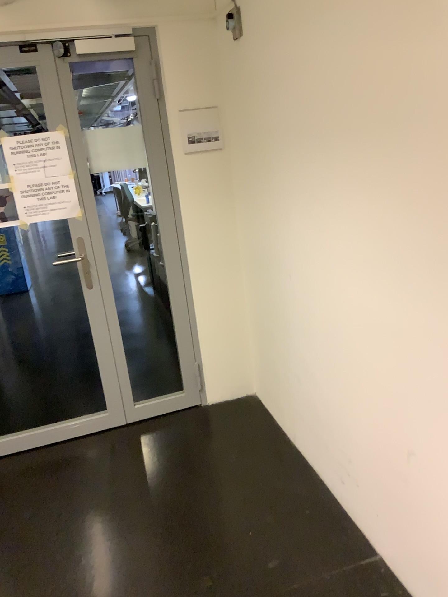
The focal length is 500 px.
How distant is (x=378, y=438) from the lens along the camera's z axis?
66.8 inches

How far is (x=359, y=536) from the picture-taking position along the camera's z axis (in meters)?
1.96

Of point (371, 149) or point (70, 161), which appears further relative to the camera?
point (70, 161)

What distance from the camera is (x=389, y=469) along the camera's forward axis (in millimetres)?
1656

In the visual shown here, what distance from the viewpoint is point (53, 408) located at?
310 cm

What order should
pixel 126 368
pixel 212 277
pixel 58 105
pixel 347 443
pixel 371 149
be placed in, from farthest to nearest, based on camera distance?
pixel 126 368
pixel 212 277
pixel 58 105
pixel 347 443
pixel 371 149

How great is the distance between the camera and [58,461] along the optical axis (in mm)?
2654

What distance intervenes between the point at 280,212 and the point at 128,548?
1.55 metres

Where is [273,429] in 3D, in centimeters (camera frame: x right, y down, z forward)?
(27, 75, 272)

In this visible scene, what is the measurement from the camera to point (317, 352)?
206 cm

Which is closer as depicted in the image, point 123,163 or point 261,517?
point 261,517

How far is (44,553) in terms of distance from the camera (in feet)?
6.74

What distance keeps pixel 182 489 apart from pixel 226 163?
5.52ft

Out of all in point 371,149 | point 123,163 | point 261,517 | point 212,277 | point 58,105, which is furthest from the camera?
point 212,277

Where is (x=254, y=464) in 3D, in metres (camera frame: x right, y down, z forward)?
(0.16, 0.85, 2.45)

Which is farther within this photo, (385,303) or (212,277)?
(212,277)

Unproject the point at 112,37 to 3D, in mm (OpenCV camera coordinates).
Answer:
(-529, -1214, 2361)

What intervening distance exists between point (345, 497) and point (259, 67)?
183 cm

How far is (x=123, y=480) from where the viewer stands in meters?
2.45

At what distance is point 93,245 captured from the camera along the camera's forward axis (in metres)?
2.64

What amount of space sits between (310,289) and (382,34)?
988mm

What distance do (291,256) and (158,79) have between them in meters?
1.17

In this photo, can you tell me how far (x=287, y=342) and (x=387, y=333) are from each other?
90cm
